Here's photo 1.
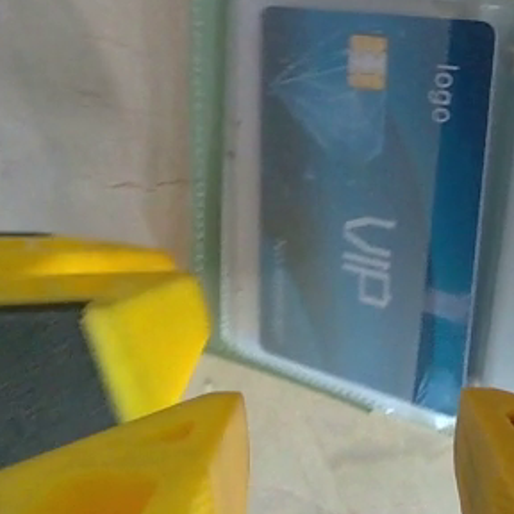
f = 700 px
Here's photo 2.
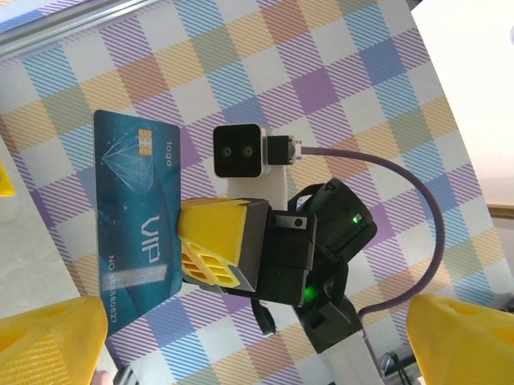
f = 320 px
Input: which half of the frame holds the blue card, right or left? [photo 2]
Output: left
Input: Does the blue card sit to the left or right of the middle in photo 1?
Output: right
